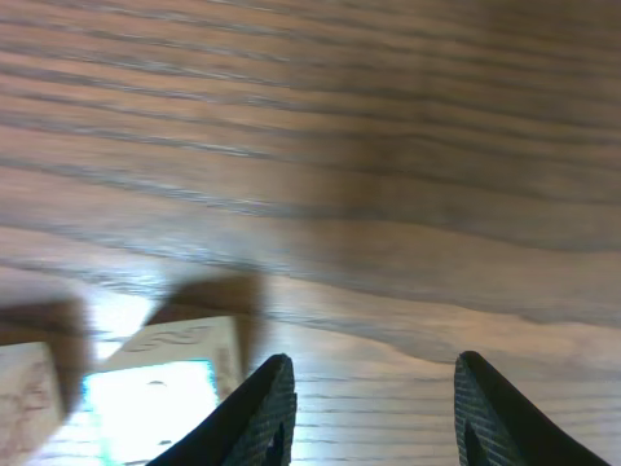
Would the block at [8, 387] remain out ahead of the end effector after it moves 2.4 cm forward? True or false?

False.

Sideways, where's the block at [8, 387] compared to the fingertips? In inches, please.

Left by 3.7 in.

